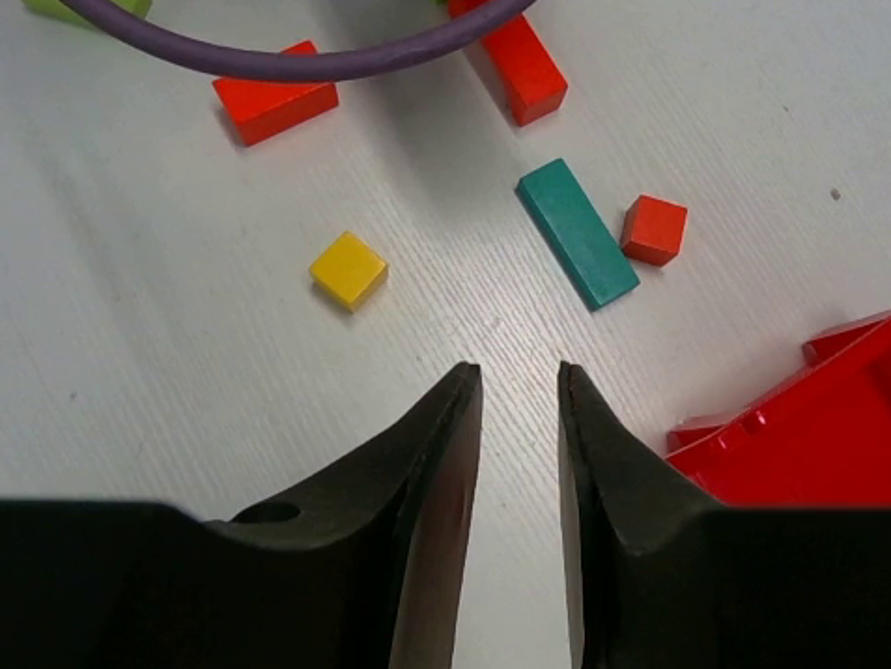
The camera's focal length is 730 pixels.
Question: If someone accidentally deleted half the image and the red block at <260, 107> survived, which half went, left or right?
Answer: right

Question: If the image were cropped to keep only x >= width / 2, would the red block at <260, 107> be cut out?
Answer: yes

Question: After turning the picture upside down, would the red block at <260, 107> end up nearer the top edge than the yellow cube at <348, 270>?
Answer: no

